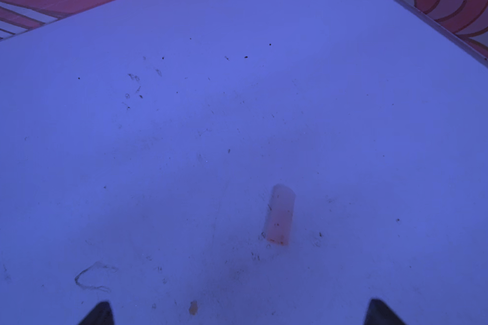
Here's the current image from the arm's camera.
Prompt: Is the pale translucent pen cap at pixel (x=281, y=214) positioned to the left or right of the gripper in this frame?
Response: right

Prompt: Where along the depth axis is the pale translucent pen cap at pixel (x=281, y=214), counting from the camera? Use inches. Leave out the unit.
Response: 9.5

